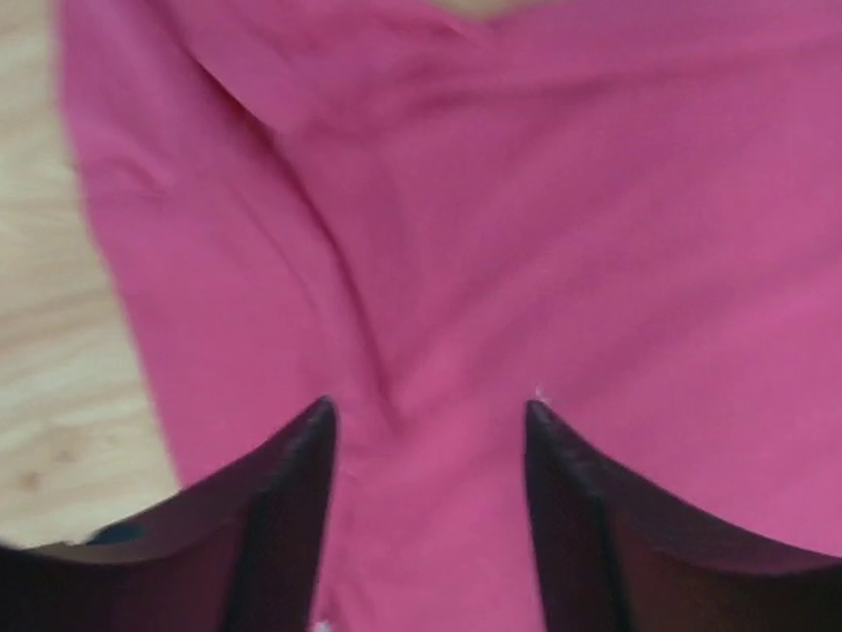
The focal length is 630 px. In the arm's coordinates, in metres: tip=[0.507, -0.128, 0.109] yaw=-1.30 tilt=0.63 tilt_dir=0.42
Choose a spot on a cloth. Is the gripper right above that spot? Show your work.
Cloth: at (640, 206)
Spot straight below the gripper: (457, 325)
Error right in the image ≈ 0.063 m
Error up in the image ≈ 0.045 m
Image right, in the arm's axes = (cos(yaw), sin(yaw)) = (cos(-1.30), sin(-1.30)) = (0.267, -0.964)
Image up, in the arm's axes = (-sin(yaw), cos(yaw)) = (0.964, 0.267)
Move = error right · image right + error up · image up = 0.063 · (0.267, -0.964) + 0.045 · (0.964, 0.267) = (0.060, -0.049) m
Goal = tip + move = (0.507, -0.128) + (0.060, -0.049) = (0.567, -0.177) m
Distance to move = √(0.060² + (-0.049)²) = 0.077 m
Lined up (within 0.02 m)? 0.077 ≥ 0.02, so no
